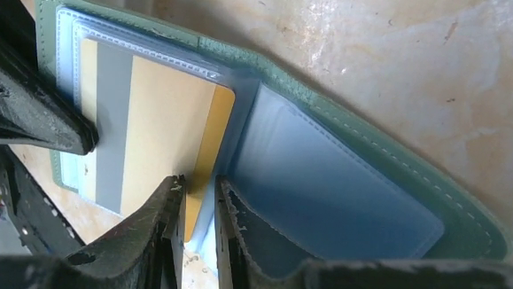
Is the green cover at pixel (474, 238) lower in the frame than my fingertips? yes
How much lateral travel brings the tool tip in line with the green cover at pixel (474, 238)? 0.067 metres to the right
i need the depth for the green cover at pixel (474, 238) 0.090 metres
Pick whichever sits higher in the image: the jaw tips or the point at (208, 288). the jaw tips
